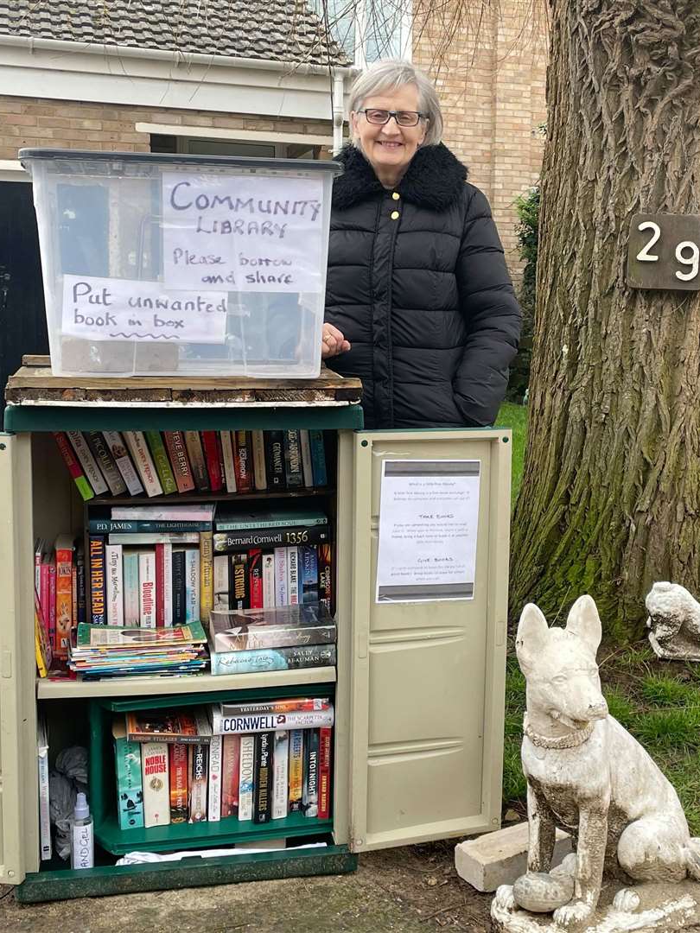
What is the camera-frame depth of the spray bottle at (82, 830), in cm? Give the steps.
Opposite edges: (82, 792), (82, 869)
Actual span across the line of sight ≈ 21.1 cm
Span in the image = 869 - 792 = 77 px
Focal length ≈ 1060 px
Distance = focal length × actual span / span in the image = 1060 × 21.1 / 77 = 290.5 cm
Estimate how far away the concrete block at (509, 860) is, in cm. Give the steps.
Opposite edges: (457, 873), (569, 836)
Actual span across the line of sight ≈ 31.7 cm
Span in the image = √((569 - 457)² + (873 - 836)²) = 118 px
Distance = focal length × actual span / span in the image = 1060 × 31.7 / 118 = 284.8 cm
